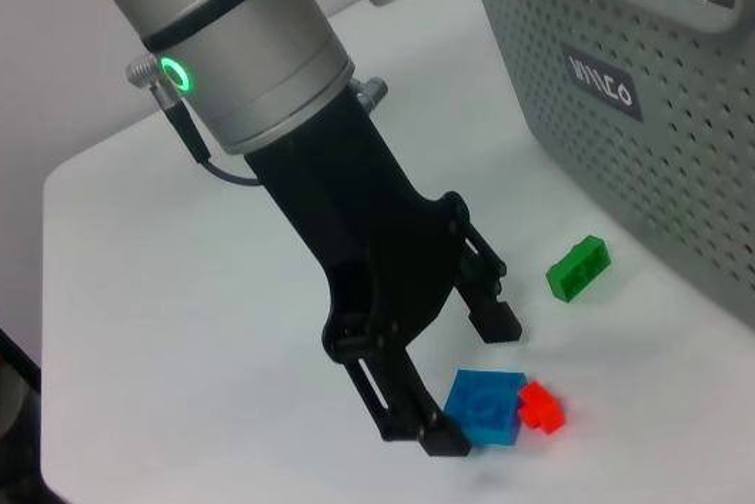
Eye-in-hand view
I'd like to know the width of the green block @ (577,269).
18 millimeters
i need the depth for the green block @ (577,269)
408 millimeters
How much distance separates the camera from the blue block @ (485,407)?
368 millimeters
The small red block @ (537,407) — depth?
355 millimeters
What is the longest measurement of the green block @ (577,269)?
34 millimeters
